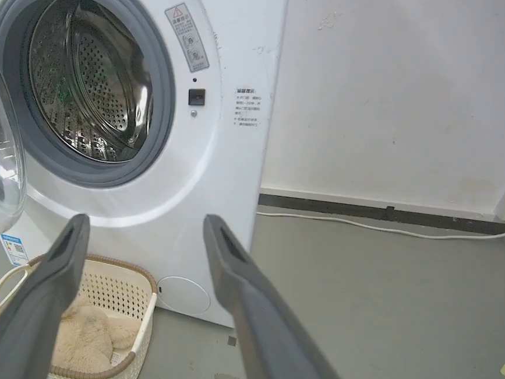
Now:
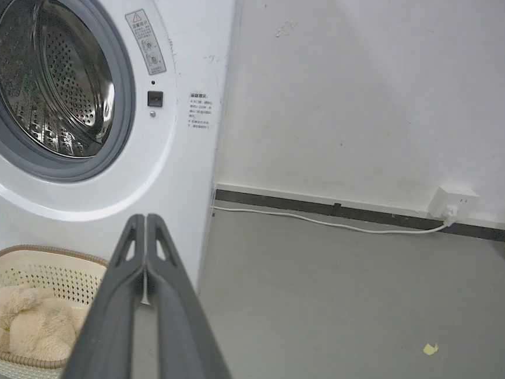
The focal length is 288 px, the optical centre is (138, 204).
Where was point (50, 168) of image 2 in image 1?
[86, 173]
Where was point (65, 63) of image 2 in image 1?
[97, 69]
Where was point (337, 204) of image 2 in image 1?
[390, 207]
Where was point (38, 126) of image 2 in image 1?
[71, 133]
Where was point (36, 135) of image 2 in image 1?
[70, 141]
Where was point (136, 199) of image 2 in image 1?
[176, 203]
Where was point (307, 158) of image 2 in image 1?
[355, 158]
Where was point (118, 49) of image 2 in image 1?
[157, 46]
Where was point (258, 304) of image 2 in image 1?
[306, 316]
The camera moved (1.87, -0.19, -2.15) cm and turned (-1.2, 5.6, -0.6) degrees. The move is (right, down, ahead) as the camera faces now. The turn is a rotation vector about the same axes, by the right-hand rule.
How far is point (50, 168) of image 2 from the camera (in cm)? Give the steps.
Match in image 1: (86, 173)
Lens distortion: small
Corrected for the turn = (86, 173) rotated by (1.2, -5.6, 0.6) degrees = (57, 165)
Disparity in x = 57 − 50 = 7 px, too small to triangulate
Depth by eye ≈ 56.0 cm
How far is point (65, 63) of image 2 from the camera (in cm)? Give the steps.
Match in image 1: (97, 69)
Lens distortion: small
Corrected for the turn = (97, 69) rotated by (1.2, -5.6, 0.6) degrees = (69, 58)
Disparity in y = 58 − 63 = -5 px, too small to triangulate
Depth by eye ≈ 71.5 cm
